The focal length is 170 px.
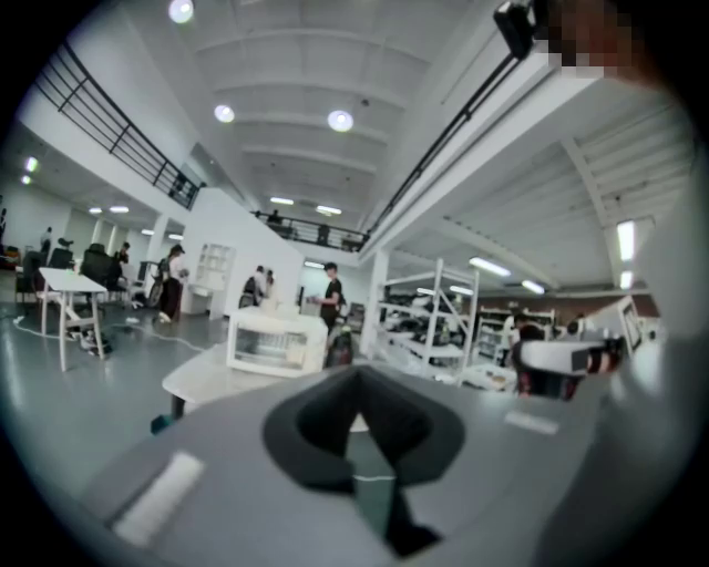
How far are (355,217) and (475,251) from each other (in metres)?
4.870

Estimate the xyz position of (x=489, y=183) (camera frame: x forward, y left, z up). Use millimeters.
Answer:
(1159, -1233, 931)

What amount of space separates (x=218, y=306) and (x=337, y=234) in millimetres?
4409

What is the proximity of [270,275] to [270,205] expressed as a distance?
4.567m

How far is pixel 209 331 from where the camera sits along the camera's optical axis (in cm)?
252.6

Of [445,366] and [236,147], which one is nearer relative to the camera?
[445,366]

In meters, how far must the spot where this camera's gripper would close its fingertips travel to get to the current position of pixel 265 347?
0.967

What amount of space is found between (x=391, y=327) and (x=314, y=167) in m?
5.568

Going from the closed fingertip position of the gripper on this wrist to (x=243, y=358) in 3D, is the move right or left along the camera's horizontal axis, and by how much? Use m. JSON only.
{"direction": "left", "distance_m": 0.542}

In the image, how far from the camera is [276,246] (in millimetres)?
4008

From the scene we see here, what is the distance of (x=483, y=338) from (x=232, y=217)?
28.931 feet

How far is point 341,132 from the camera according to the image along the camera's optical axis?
11.490 feet

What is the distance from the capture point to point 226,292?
350.7cm

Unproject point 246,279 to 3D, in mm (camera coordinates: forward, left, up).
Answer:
(3700, 2695, 100)

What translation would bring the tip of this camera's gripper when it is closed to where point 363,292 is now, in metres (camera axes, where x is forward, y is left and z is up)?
(5.657, -0.279, -0.269)

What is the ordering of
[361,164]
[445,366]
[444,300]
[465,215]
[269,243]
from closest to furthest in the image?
[444,300] < [465,215] < [445,366] < [269,243] < [361,164]

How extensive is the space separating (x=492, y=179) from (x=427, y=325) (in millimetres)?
1832

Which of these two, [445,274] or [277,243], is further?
[277,243]

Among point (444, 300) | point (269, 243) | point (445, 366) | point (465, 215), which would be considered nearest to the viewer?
point (444, 300)

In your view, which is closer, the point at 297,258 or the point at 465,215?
the point at 465,215

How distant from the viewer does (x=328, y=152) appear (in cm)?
424.5

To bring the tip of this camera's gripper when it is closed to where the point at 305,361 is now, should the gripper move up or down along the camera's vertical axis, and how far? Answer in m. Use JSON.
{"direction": "down", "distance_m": 0.294}

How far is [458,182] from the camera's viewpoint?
1308 millimetres

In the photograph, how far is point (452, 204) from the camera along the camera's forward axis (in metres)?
1.636

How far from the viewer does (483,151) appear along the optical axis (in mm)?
958

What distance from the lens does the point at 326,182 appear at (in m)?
5.641

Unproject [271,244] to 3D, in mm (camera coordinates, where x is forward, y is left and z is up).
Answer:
(3970, 2149, 1017)
